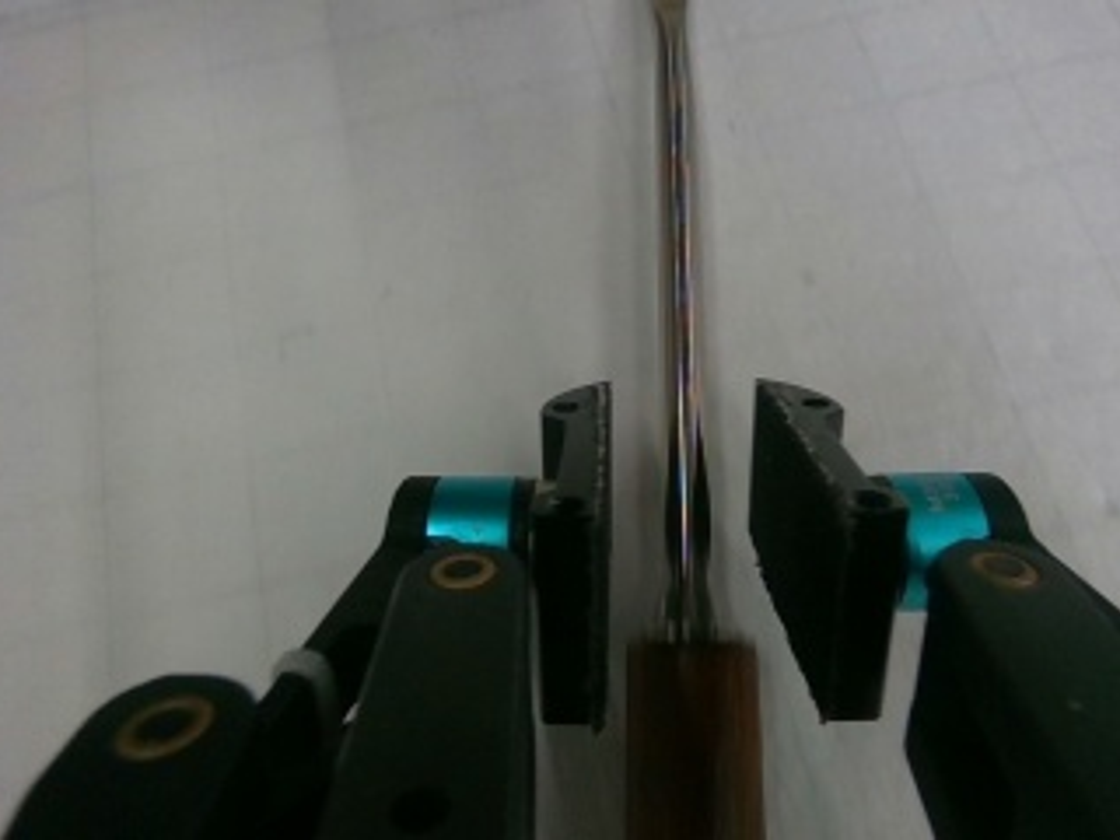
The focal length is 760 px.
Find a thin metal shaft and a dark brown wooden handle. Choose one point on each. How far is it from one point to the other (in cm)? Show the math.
Thin metal shaft: pixel (684, 610), depth ≈ 10.6 cm
Dark brown wooden handle: pixel (694, 799), depth ≈ 8.7 cm
Gap in the image plane ≈ 1.7 cm
Depth gap = 10.6 - 8.7 = 1.9 cm
Straight-line distance = √(gap in the image plane² + depth gap²) = √(1.7² + 1.9²) = 2.5 cm
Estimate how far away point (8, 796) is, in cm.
10.7
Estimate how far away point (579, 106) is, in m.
0.14
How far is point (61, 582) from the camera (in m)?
0.12
